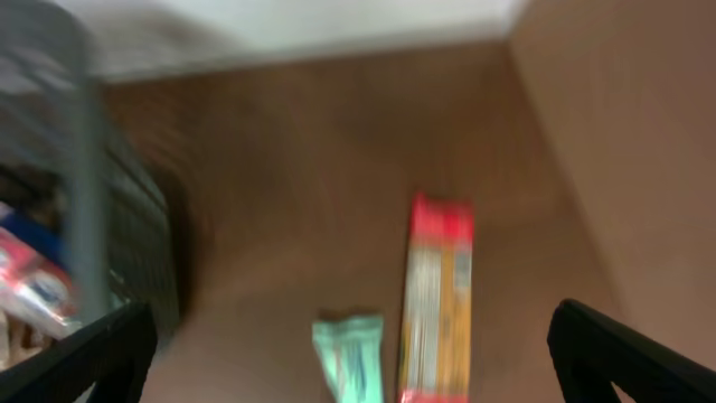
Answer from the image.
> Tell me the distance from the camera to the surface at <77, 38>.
~24.1 centimetres
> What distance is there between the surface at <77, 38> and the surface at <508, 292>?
~52.4 centimetres
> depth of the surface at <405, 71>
~59.3 centimetres
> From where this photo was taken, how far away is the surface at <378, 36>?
~59.8 centimetres
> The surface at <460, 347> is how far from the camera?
~44.2 centimetres
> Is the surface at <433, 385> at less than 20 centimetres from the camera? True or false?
False
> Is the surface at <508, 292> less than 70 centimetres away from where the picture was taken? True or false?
True
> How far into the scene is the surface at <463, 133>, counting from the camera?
~56.6 centimetres
